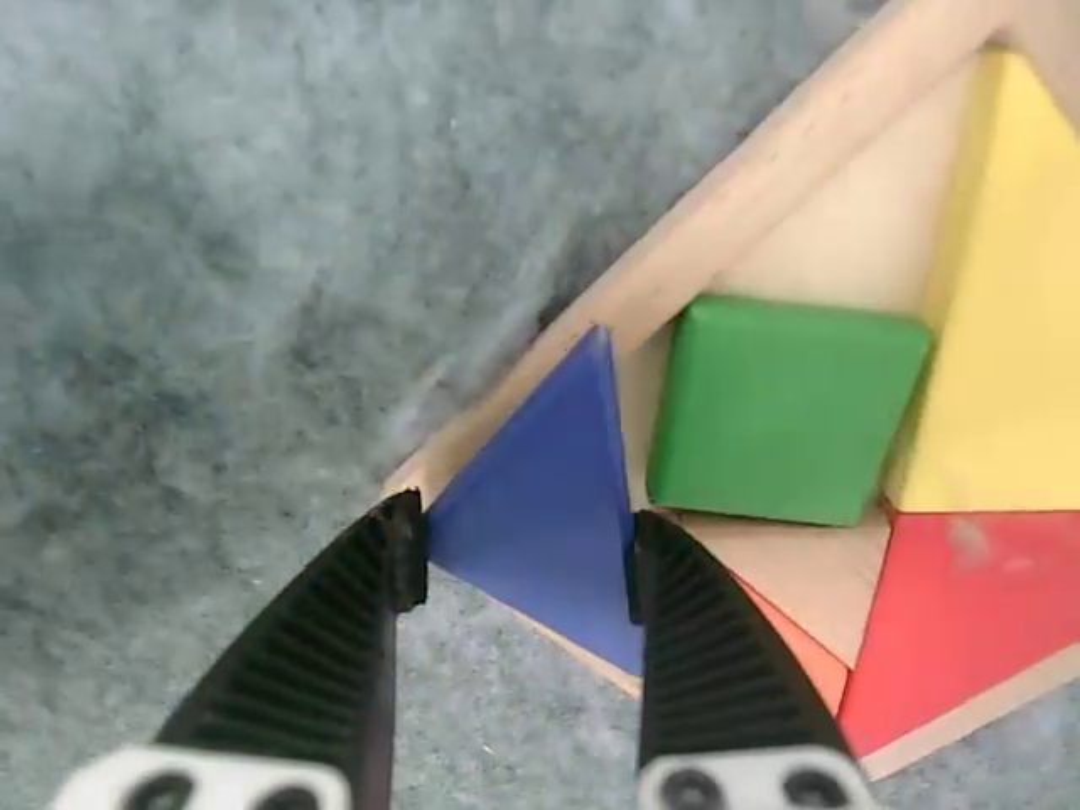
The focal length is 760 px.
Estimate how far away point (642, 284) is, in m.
0.113
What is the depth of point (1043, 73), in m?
0.096
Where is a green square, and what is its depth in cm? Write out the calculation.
Pixel: (783, 407)
Endpoints: (662, 394), (900, 426)
Span in pixels = sqrt((900 - 662)^2 + (426 - 394)^2) = 240 px
True span: about 3.6 cm
Depth = focal length * true span / span in pixels = 760 * 3.6 / 240 = 11.4 cm
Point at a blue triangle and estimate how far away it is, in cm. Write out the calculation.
Pixel: (540, 490)
Endpoints: (429, 515), (628, 501)
Span in pixels = sqrt((628 - 429)^2 + (515 - 501)^2) = 199 px
True span: about 3.2 cm
Depth = focal length * true span / span in pixels = 760 * 3.2 / 199 = 12.2 cm
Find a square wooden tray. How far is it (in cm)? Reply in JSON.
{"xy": [760, 186], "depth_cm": 10.4}
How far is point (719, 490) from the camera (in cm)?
12.5
